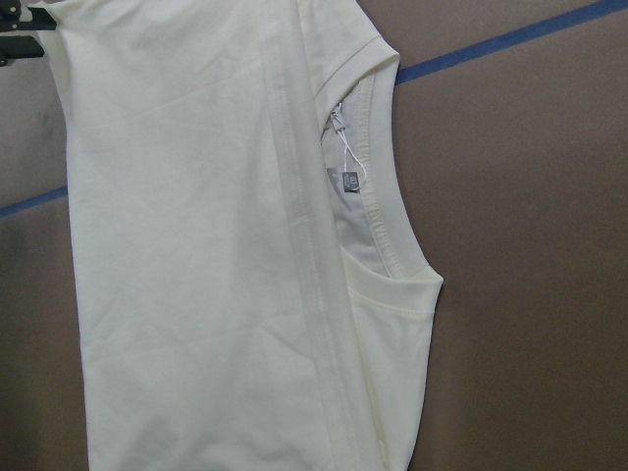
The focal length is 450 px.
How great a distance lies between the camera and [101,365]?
1.371 feet

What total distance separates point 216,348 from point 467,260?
207mm

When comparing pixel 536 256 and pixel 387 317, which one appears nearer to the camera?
pixel 536 256

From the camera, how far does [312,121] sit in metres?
0.342

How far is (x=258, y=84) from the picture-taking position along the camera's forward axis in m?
0.368

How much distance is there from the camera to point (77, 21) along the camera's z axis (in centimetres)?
47.2

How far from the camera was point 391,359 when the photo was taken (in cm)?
31.3

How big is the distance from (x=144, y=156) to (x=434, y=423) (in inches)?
12.80

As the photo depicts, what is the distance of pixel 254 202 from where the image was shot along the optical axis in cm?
36.2

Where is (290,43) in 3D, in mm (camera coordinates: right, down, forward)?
(-19, -150, 358)

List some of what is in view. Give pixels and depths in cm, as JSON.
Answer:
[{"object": "collar", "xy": [379, 197], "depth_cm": 32.2}]

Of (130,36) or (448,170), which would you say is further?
(130,36)

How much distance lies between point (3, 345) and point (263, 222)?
33.7 centimetres

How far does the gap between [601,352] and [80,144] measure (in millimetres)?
470

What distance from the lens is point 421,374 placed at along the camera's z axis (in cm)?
30.4

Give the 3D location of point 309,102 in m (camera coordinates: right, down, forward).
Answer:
(-0.004, -0.100, 0.345)

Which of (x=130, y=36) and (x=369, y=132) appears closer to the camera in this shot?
(x=369, y=132)

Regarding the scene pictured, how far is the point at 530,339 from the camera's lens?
0.929ft
